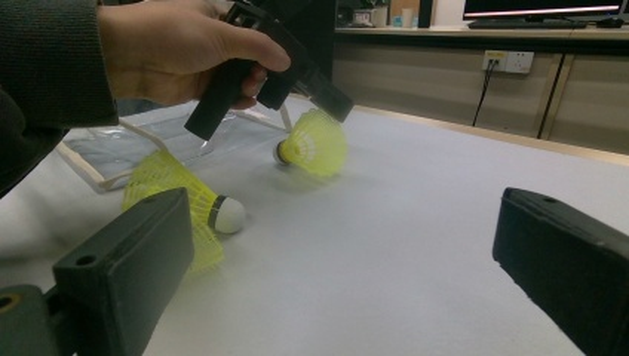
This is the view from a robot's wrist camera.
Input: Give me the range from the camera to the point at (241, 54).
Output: 9.2 in.
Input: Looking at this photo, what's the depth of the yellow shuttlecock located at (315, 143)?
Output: 12.4 in.
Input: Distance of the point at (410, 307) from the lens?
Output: 7.1 in.
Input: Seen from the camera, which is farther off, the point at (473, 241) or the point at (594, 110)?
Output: The point at (594, 110).
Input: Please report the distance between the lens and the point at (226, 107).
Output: 11.0 in.
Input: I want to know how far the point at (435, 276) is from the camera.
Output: 8.0 in.
